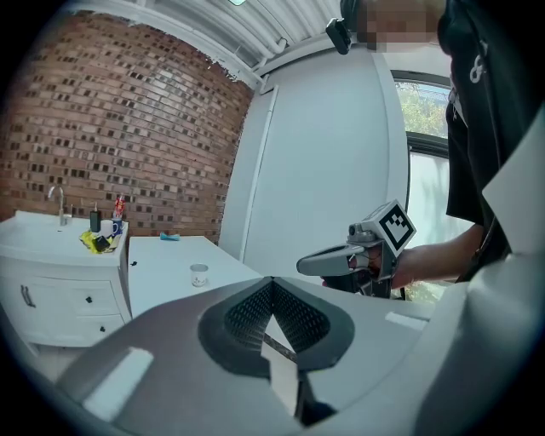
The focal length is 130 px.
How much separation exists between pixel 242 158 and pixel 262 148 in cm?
28.0

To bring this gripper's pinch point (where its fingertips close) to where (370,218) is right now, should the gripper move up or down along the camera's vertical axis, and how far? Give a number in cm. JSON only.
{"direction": "up", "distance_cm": 4.8}

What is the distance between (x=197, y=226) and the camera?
3.617 feet

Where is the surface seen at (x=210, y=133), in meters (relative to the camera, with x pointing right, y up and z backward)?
(-0.575, 0.757, -1.001)

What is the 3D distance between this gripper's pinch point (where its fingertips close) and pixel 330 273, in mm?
103

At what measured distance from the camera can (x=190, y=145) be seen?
0.894 metres

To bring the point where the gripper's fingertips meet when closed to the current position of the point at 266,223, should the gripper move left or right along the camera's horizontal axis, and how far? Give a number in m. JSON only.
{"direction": "left", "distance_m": 0.055}

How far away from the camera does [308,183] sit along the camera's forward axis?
0.777 meters

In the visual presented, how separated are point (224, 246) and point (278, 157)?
38.61 inches

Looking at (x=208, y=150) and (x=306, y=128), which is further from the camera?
(x=208, y=150)

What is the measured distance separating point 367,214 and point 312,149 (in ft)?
1.719

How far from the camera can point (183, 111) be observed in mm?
755

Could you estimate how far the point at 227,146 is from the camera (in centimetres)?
117.1

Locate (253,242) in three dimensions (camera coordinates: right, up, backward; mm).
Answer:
(-160, -218, -1014)

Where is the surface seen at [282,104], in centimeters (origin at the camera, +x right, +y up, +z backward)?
(8.2, 100.9, -95.4)

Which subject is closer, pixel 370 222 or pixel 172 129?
pixel 370 222

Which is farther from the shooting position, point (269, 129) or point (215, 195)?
point (215, 195)

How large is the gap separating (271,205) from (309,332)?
88.6 cm

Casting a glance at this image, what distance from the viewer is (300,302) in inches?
2.84

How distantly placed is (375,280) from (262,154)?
3.591ft

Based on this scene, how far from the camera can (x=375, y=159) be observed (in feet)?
1.793

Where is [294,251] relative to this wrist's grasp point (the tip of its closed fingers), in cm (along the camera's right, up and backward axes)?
(12.5, -17.9, -68.7)

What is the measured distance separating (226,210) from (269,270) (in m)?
0.732

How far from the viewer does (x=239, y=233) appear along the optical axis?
1.121 metres

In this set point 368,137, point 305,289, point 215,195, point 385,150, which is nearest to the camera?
point 305,289

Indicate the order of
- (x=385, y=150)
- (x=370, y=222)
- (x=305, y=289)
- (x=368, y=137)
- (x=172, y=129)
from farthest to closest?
(x=172, y=129) → (x=368, y=137) → (x=385, y=150) → (x=370, y=222) → (x=305, y=289)

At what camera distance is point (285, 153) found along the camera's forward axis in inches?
35.20
